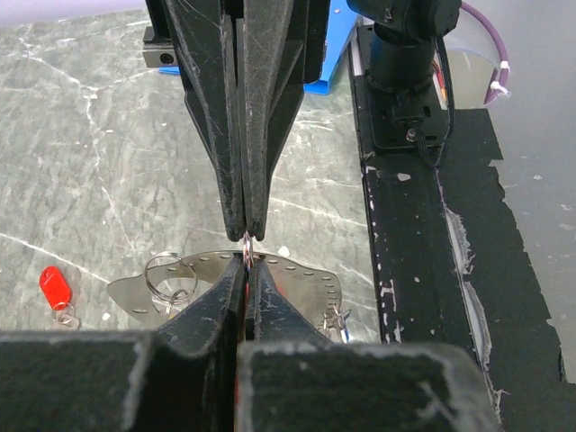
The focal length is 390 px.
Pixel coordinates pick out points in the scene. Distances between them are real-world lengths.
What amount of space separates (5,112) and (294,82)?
0.493 meters

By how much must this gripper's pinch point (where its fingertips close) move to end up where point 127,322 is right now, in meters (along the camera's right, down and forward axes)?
(-0.119, 0.070, 0.166)

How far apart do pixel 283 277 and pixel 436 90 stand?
0.263 metres

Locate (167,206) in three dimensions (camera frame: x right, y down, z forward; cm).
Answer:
(-11.8, -0.9, 37.4)

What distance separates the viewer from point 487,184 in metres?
0.347

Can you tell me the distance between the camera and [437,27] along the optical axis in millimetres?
324

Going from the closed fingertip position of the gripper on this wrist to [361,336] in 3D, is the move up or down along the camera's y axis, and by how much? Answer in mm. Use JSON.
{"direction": "down", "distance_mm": 71}

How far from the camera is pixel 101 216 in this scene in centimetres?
37.6

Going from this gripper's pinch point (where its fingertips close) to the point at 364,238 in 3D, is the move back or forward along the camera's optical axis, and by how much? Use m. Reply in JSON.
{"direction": "forward", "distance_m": 0.187}

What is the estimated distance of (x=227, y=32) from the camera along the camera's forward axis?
0.369 feet

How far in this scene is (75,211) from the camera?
382 mm

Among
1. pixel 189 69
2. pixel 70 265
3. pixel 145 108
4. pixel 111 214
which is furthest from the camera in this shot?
pixel 145 108

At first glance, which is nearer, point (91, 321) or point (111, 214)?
point (91, 321)

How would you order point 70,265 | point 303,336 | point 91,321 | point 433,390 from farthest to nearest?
point 70,265 → point 91,321 → point 303,336 → point 433,390

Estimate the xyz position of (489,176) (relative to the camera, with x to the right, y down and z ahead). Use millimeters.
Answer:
(177, -34, 351)

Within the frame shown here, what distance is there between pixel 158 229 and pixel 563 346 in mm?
331

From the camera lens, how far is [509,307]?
0.949 ft

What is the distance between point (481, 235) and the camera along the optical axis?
12.64 inches

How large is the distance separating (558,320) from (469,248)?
0.075 m

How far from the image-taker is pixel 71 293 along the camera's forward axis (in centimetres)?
33.2

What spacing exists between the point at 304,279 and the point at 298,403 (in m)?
0.288

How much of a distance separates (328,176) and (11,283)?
31.4 cm

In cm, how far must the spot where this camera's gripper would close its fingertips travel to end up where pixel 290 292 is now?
16.9

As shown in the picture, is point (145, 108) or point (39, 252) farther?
point (145, 108)

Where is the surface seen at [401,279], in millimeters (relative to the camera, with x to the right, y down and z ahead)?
(89, 50, 312)

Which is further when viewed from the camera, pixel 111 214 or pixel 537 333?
pixel 111 214

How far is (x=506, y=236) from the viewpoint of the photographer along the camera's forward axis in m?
0.319
